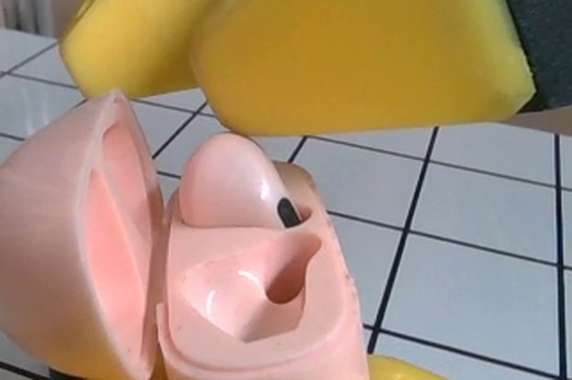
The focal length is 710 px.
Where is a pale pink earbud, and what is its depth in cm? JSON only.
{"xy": [233, 187], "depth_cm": 8.3}
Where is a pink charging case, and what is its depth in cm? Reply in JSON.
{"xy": [91, 276], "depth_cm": 6.2}
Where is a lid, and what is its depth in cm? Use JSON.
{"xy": [63, 240], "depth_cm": 6.2}
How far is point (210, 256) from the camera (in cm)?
7.7
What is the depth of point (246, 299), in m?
0.08
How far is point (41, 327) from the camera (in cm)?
6.5
